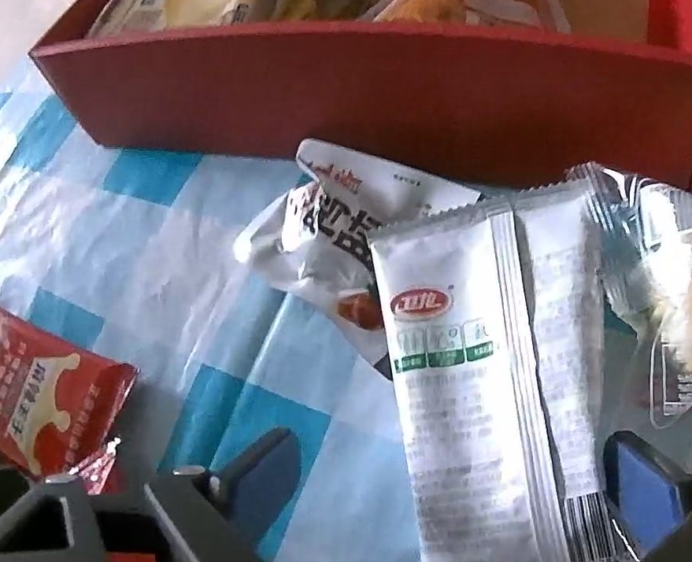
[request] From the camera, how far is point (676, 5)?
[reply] Roughly 8.5 in
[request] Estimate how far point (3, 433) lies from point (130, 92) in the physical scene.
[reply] Roughly 6.0 in
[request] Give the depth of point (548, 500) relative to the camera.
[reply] Roughly 5.2 in
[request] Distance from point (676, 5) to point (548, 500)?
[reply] Roughly 8.8 in
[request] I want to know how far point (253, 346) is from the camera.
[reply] Roughly 8.2 in
